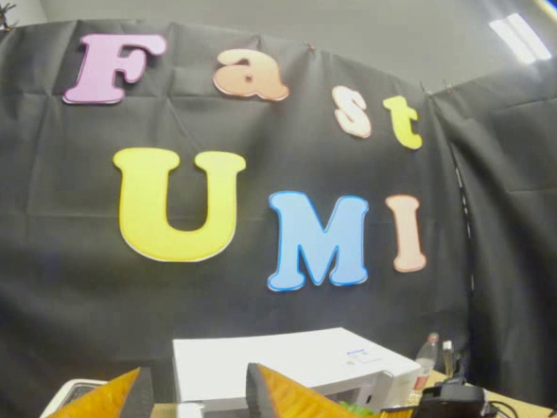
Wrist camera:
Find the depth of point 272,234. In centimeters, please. Estimated at 86.0 cm.
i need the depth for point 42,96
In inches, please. 24.2 in from the camera.
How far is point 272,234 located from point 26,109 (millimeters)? Straight line: 825 mm.
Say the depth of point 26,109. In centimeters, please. 58.3 cm.
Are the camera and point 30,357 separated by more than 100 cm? nope
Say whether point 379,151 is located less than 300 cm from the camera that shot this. yep
